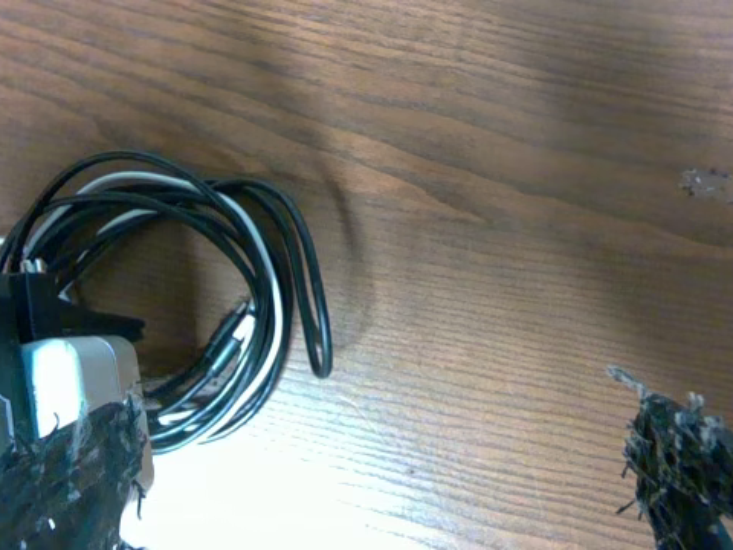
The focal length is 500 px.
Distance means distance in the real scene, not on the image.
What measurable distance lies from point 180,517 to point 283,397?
75mm

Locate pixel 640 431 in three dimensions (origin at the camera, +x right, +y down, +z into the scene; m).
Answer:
(0.049, 0.028, 0.087)

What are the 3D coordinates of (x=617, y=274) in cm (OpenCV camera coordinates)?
(12.8, 0.0, 25.0)

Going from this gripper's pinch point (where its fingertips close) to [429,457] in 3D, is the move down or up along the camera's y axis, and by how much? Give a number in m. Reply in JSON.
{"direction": "down", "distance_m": 0.055}

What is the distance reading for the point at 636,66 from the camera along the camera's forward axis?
260mm

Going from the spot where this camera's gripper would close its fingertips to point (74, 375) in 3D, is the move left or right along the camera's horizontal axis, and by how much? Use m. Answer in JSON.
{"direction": "left", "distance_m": 0.060}

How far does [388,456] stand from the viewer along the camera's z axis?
0.24 m

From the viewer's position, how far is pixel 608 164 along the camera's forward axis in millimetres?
255

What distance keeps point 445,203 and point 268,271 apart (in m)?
0.10

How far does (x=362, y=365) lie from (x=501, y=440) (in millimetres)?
77

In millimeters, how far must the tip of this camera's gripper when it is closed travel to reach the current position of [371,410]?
153

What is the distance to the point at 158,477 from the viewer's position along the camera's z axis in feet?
0.79

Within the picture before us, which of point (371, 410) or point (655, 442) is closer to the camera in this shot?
point (655, 442)

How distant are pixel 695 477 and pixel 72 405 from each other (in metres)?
0.11

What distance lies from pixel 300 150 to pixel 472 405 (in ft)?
0.51

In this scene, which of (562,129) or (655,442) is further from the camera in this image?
(562,129)

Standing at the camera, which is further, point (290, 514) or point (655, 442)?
point (290, 514)

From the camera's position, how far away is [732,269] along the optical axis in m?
0.25

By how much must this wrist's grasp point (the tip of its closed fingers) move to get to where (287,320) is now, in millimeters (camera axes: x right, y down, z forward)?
(-40, -12, 150)

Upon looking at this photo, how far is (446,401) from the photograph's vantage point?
0.802 feet

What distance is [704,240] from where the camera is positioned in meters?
0.25

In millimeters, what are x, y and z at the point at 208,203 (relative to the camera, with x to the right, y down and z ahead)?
(-78, -35, 246)

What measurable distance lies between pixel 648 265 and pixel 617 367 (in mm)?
55

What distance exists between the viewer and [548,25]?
0.26 meters

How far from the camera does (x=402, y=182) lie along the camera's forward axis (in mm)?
255
